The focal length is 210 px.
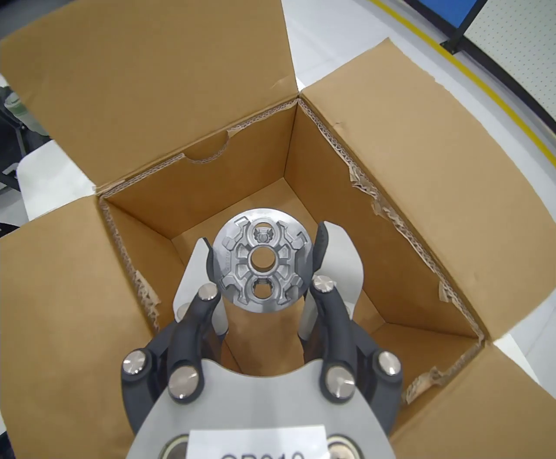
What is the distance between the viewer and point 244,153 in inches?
10.27

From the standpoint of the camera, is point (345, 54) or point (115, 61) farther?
point (345, 54)

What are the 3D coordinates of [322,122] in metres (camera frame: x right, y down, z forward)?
(0.052, -0.113, 0.226)

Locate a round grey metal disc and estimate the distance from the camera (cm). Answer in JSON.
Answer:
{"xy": [237, 261], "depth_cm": 11.7}

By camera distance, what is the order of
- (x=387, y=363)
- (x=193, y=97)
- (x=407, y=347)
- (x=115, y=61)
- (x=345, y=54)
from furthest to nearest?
(x=345, y=54), (x=407, y=347), (x=193, y=97), (x=115, y=61), (x=387, y=363)

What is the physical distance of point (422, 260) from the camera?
192 millimetres

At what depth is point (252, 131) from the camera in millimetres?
236

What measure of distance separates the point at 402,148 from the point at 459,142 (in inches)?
2.36

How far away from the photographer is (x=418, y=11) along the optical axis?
143.4cm

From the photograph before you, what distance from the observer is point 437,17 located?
1.36 meters

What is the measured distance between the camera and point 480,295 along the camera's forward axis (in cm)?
17.4

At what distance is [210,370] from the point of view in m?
0.06

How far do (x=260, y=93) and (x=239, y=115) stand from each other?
1.23 inches

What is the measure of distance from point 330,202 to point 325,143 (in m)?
0.08

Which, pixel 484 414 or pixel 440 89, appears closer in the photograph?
pixel 484 414

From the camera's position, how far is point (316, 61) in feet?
4.14

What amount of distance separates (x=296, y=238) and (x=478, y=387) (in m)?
0.20

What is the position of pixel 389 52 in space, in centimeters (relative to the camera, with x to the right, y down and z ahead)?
(13.2, -20.1, 22.6)
